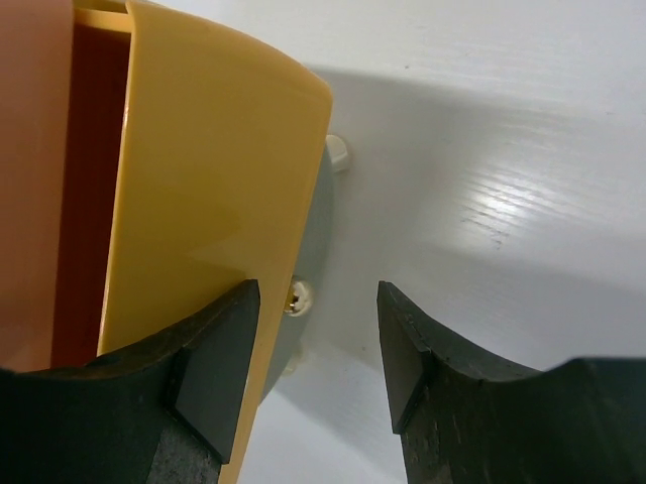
### How far must I translate sideways so my jaws align with the small knob at <298, 298> (m)?
About 0.014 metres left, I think.

### Depth estimate for the small knob at <298, 298>, please. Give it in m.
About 0.228 metres.

